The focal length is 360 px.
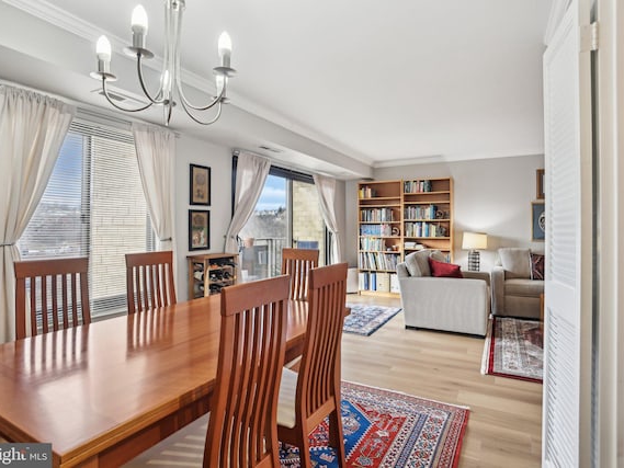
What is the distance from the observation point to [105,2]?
82.1 inches

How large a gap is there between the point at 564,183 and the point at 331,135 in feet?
12.6

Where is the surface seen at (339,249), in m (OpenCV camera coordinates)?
(0.53, 0.29, 6.82)

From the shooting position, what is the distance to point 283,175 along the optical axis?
5507mm

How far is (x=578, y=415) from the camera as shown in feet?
3.60

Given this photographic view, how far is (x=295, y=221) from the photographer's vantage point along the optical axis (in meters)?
5.89

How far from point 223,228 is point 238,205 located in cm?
35

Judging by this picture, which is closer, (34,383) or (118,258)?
(34,383)

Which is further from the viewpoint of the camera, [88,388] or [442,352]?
[442,352]

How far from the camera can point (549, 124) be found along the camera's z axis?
1521 millimetres

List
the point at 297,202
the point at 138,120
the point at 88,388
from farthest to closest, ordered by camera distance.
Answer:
the point at 297,202, the point at 138,120, the point at 88,388

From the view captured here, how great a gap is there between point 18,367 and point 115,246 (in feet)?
7.09

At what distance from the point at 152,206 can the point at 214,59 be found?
145 cm

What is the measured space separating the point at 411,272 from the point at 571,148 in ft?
10.6

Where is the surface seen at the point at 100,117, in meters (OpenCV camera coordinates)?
(-1.78, -0.98, 3.12)

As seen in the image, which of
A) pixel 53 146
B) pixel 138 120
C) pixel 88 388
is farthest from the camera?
pixel 138 120

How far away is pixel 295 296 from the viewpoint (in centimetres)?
266

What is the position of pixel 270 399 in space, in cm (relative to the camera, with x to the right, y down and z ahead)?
(-15, 58, 128)

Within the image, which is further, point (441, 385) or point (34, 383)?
point (441, 385)

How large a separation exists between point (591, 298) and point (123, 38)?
2949mm

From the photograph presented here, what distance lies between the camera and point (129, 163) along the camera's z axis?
134 inches

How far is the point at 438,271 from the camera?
4399 mm

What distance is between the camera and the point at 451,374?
119 inches
